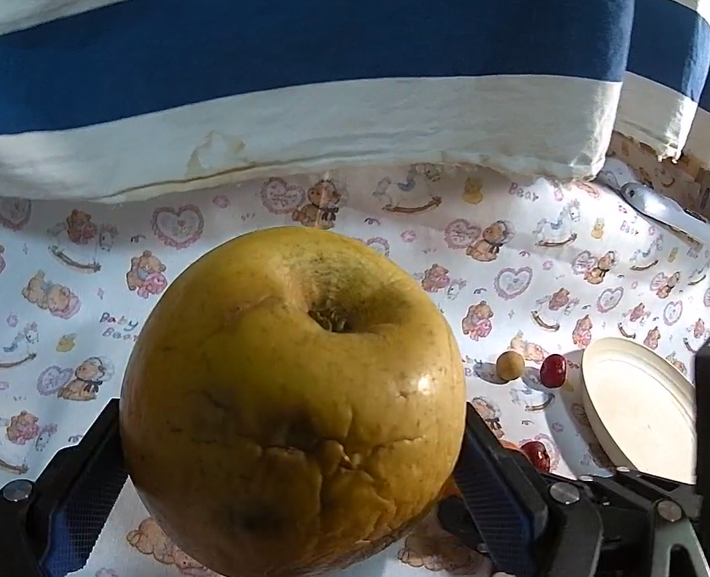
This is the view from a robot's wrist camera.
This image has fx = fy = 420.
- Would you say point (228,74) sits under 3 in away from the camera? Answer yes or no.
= no
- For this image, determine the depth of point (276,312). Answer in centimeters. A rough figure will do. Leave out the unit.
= 8
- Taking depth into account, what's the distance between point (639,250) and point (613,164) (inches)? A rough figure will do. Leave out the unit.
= 5
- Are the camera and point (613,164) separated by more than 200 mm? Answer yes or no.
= yes
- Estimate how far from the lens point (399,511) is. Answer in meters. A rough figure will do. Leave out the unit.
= 0.07
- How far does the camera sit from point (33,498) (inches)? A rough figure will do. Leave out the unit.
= 2
